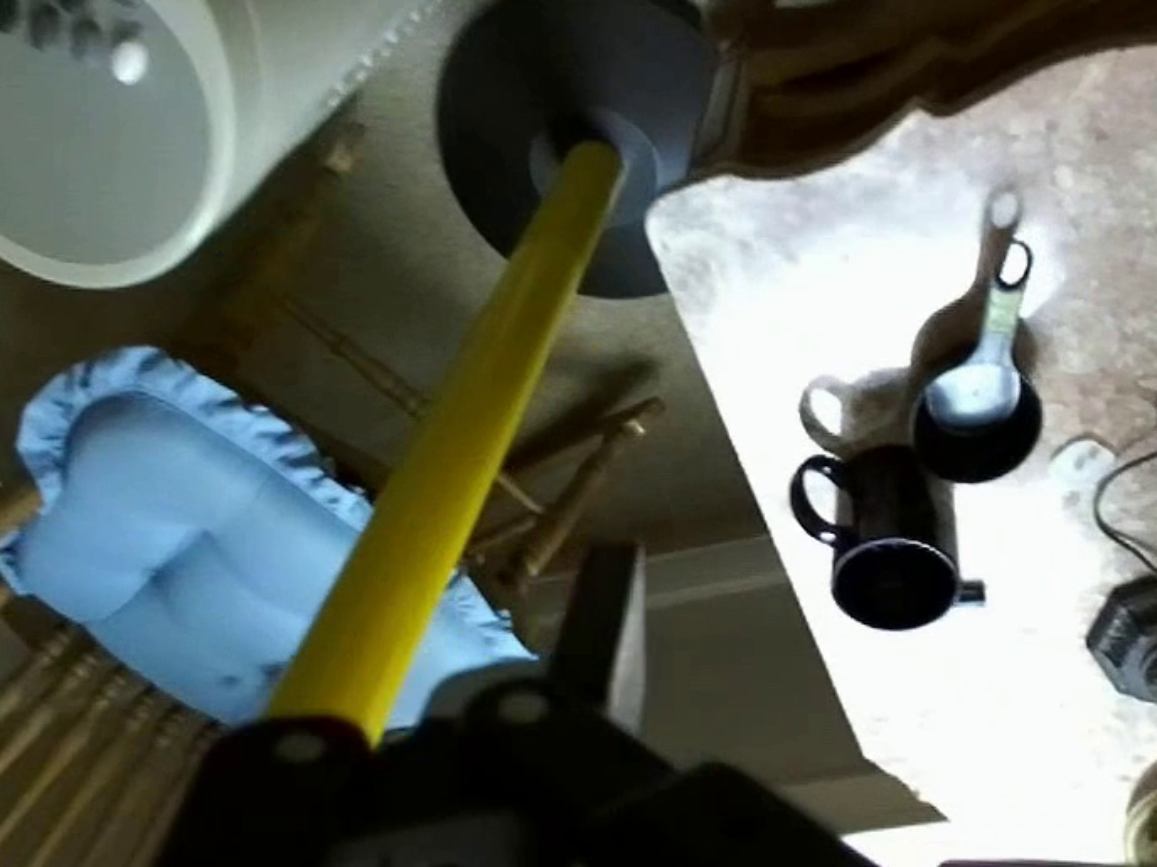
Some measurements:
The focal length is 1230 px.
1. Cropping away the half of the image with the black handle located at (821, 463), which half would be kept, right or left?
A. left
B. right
A
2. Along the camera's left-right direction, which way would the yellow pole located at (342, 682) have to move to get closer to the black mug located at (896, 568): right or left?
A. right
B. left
A
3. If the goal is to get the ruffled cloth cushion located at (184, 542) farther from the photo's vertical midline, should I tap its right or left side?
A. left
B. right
B
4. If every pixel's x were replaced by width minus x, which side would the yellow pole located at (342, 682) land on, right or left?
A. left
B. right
B
